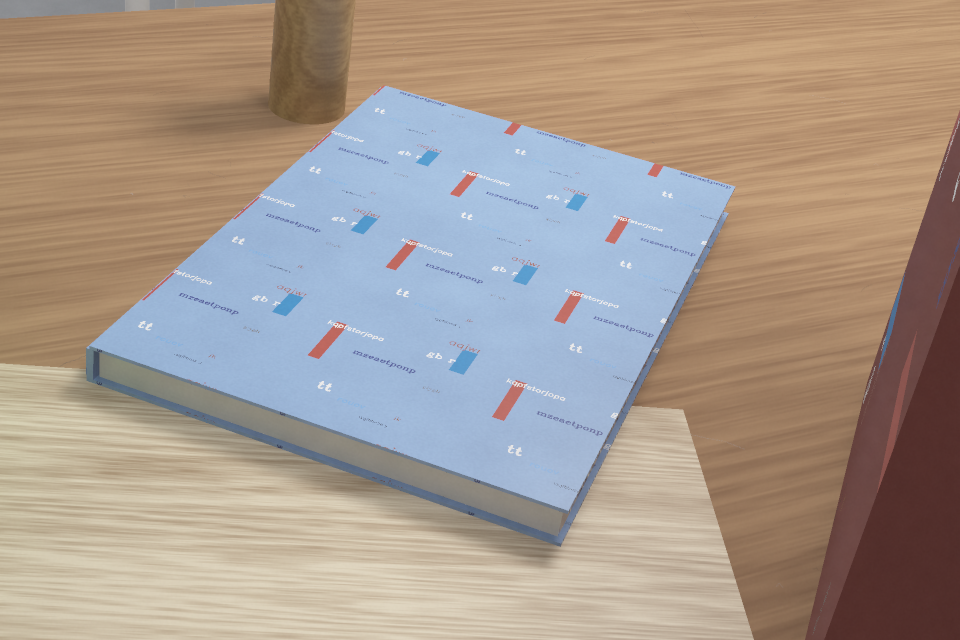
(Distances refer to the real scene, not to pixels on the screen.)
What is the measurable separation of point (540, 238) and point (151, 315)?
0.399ft

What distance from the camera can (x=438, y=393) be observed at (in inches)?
15.08

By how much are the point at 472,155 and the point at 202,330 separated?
0.135 m

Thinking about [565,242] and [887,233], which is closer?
[565,242]

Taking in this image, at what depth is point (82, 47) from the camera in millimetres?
548

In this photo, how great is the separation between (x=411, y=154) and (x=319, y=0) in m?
0.060

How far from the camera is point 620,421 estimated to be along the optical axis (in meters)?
0.401

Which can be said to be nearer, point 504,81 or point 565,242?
point 565,242

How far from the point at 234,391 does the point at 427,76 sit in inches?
8.94

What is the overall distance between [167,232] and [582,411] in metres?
0.143

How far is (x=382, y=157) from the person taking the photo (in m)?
0.484

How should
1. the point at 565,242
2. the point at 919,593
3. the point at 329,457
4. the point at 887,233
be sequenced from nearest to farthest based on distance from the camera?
the point at 919,593 → the point at 329,457 → the point at 565,242 → the point at 887,233

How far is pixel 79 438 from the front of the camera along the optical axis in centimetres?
36.6

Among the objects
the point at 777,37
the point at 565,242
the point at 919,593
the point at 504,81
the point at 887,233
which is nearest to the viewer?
the point at 919,593

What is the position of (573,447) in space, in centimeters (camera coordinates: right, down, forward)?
(2.3, 3.1, 37.2)

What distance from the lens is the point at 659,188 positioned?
49.3cm

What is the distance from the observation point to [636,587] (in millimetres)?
350

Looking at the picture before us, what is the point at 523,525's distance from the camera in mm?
361

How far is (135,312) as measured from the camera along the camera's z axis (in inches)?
15.52

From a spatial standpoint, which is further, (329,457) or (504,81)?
(504,81)

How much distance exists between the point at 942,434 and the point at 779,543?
12.5 cm

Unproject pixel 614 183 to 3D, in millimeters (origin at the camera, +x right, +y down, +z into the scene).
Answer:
(43, -44, 492)

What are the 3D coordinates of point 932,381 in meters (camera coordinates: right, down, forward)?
(0.073, 0.010, 0.246)
